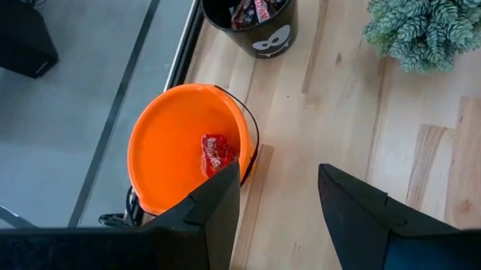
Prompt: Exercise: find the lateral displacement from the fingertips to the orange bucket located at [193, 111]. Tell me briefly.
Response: Estimate: 4.0 inches to the left.

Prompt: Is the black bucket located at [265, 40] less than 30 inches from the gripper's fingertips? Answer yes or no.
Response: Yes.

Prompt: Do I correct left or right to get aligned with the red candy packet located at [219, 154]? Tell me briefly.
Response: Confirmed: left.

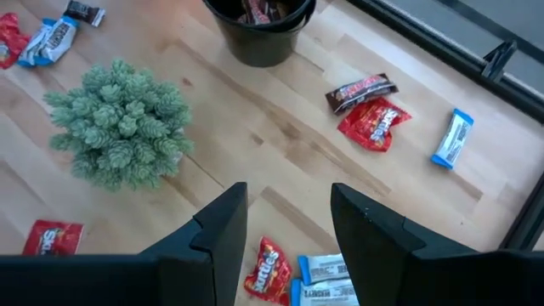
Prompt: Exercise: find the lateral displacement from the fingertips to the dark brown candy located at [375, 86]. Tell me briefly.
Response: Estimate: 5.3 inches to the right.

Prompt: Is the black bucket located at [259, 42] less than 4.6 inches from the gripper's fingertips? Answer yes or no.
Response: No.

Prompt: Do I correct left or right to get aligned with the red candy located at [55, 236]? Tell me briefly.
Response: Confirmed: left.

